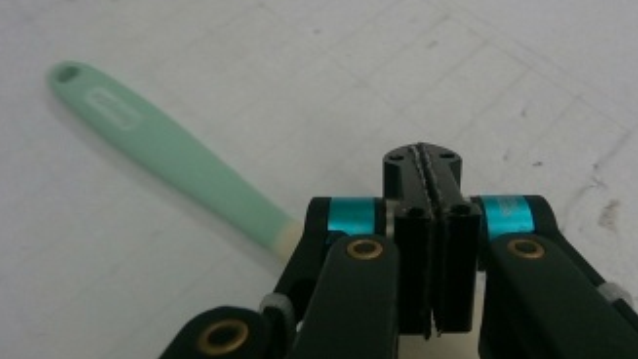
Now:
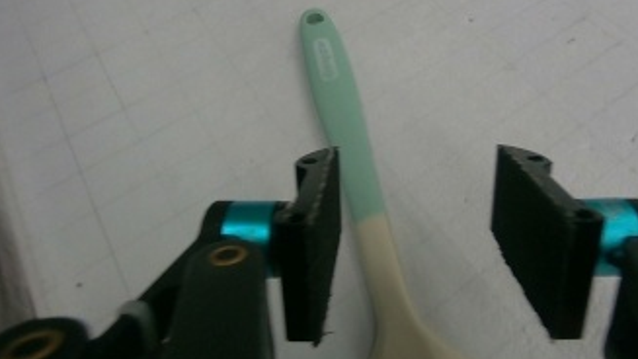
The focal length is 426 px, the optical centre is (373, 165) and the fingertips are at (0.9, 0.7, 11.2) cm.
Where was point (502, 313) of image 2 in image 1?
out of view
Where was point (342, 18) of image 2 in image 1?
[160, 45]
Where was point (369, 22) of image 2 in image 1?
[194, 46]
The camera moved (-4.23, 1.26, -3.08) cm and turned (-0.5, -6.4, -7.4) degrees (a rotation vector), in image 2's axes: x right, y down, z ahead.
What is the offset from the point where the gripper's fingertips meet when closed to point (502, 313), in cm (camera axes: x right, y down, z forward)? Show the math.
In image 1: out of view, so can't triangulate
Estimated depth ≈ 13.2 cm
Right of the camera = (x − centre x) × depth / focal length = (502 − 373) × 13.2 / 426 = 4.0 cm
Down from the camera = (y − centre y) × depth / focal length = (313 − 165) × 13.2 / 426 = 4.6 cm
Offset = (right, down, depth) − fingertips = (4.0, 4.6, 13.2) − (0.9, 0.7, 11.2) = (3.1, 3.9, 2.0) cm
Between the fingers? no
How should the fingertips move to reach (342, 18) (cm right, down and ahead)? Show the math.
In image 1: (160, 45)
Lens distortion: small
Without the rotation = (160, 45) rotated by (0.5, 6.4, 7.4) degrees = (232, 24)
Shift in x = 232 − 342 = -110 px
Pixels from centre = 232 − 373 = -141 px
Depth = (focal length × move right − pixels from centre × move ahead) / shift = (426 × (-4.23) − (-141) × (-3.08)) / (-110) = (-1801.98 − 434.28) / (-110) = -2236.26 / (-110) = 20.3 cm
Right of the camera = (x − centre x) × depth / focal length = (342 − 373) × 20.3 / 426 = -1.5 cm
Down from the camera = (y − centre y) × depth / focal length = (18 − 165) × 20.3 / 426 = -7.0 cm
Offset = (right, down, depth) − fingertips = (-1.5, -7.0, 20.3) − (0.9, 0.7, 11.2) = (-2.4, -7.7, 9.1) cm
Between the fingers? no
